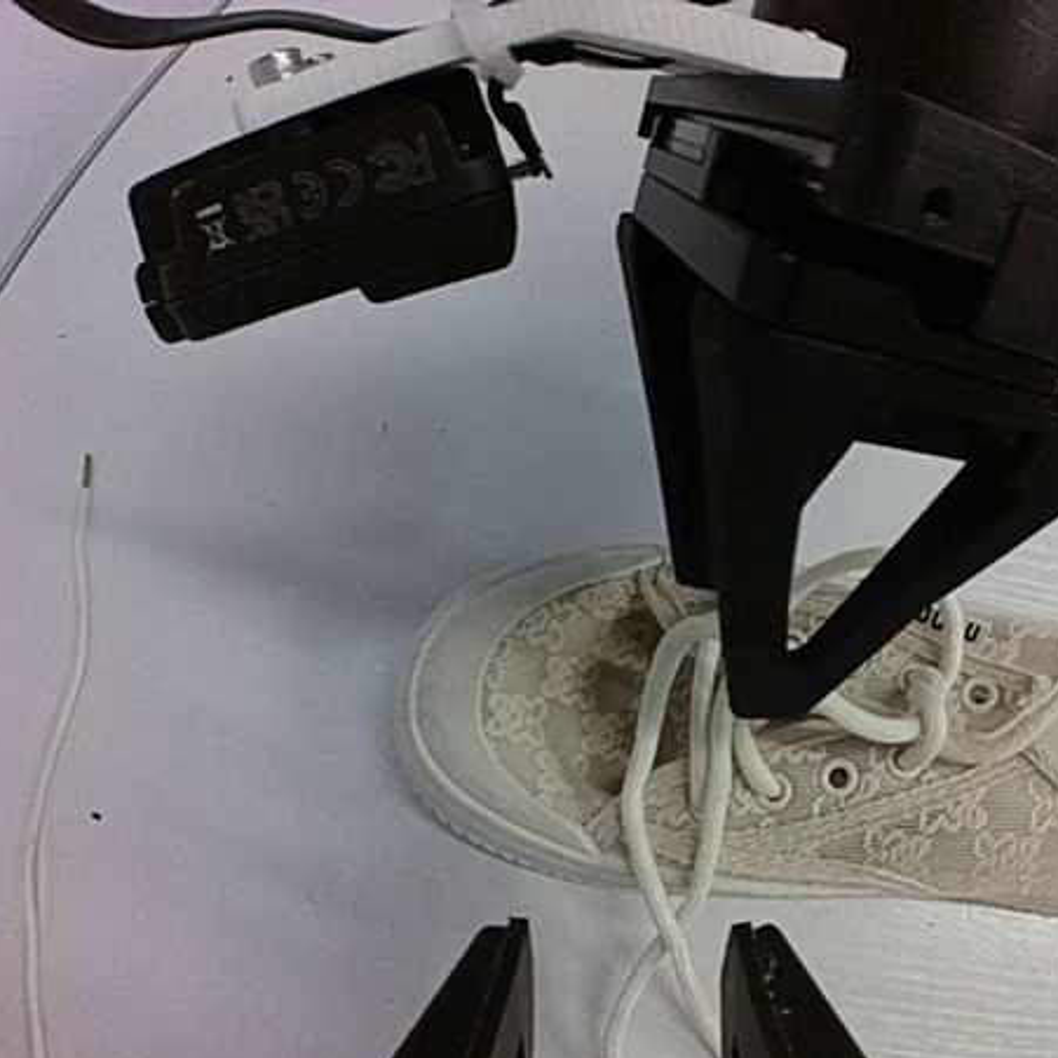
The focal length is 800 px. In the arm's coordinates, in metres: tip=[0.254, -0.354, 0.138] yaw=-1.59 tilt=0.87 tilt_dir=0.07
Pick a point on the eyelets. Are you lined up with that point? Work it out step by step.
Eyelets: pixel (841, 775)
Going straight down, the gripper lands at: (680, 919)
Gap right in the picture: about 0.038 m
Gap up in the picture: about 0.032 m
Picture right, in the arm's axes = (cos(yaw), sin(yaw)) = (cos(-1.59), sin(-1.59)) = (-0.019, -1.000)
Picture up, in the arm's axes = (-sin(yaw), cos(yaw)) = (1.000, -0.019)
Move = gap right * picture right + gap up * picture up = 0.038 * (-0.019, -1.000) + 0.032 * (1.000, -0.019) = (0.031, -0.039) m
Target = tip + move = (0.254, -0.354) + (0.031, -0.039) = (0.285, -0.393) m
Length of the move = sqrt(0.031^2 + (-0.039)^2) = 0.050 m
Lined up (within 0.02 m)? 0.050 >= 0.02, so no
